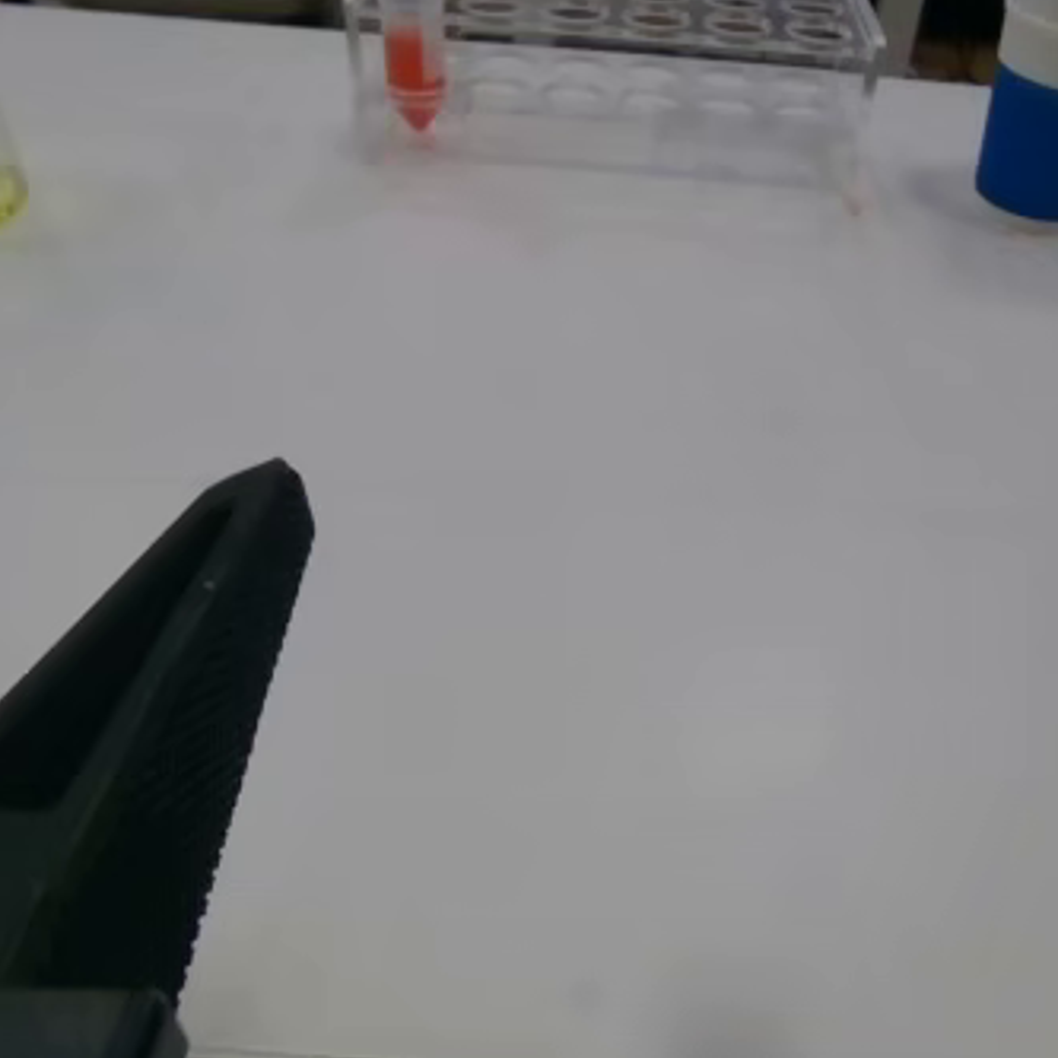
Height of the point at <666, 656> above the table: 0.0 centimetres
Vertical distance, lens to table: 22.6 centimetres
